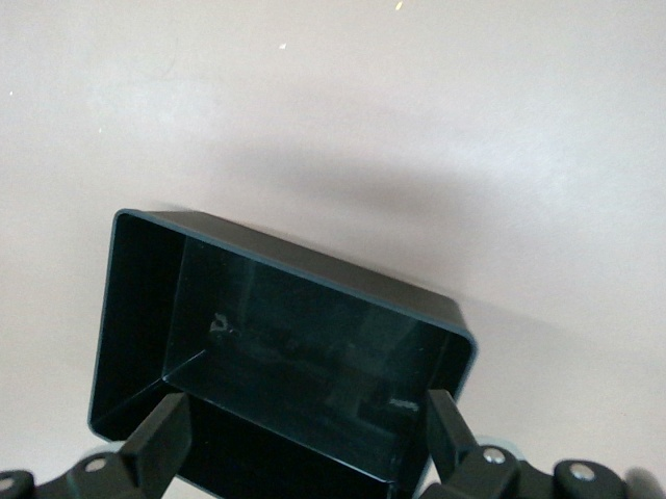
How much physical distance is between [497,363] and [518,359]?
0.019 meters

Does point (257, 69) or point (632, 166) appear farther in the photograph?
point (257, 69)

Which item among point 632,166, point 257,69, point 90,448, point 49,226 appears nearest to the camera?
point 632,166

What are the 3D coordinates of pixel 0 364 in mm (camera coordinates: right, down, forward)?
(-484, 164, 576)

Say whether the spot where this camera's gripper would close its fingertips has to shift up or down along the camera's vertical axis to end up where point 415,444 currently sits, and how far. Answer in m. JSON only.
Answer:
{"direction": "down", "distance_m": 0.125}

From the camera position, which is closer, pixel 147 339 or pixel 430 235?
pixel 430 235

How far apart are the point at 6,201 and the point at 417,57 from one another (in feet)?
1.765

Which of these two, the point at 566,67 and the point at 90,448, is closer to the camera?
the point at 566,67

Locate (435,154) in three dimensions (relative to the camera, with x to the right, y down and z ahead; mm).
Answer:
(90, -87, 363)

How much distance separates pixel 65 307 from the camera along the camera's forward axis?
52.2 cm

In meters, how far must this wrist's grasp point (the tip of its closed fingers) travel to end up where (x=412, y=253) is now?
0.243

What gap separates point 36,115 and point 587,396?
0.670m

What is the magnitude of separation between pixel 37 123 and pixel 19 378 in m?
0.361

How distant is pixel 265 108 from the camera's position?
40.1 centimetres

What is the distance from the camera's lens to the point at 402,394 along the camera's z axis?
1.324 ft

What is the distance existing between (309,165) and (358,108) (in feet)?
0.235

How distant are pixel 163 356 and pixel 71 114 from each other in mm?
303

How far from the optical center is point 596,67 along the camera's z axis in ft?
1.041

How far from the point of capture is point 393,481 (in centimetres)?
41.9

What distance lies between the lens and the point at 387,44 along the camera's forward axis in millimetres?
358

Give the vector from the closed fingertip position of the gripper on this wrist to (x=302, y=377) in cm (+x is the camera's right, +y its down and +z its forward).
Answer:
(-2.5, 7.7, 26.9)

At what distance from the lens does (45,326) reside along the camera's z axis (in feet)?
1.766

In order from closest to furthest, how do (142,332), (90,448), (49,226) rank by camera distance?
1. (142,332)
2. (49,226)
3. (90,448)

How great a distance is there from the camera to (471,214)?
1.192 feet

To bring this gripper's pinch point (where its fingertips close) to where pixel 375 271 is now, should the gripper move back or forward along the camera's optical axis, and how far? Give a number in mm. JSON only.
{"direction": "forward", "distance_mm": 230}

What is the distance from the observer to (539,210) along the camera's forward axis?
0.347m

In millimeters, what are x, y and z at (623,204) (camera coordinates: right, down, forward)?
(237, -39, 328)
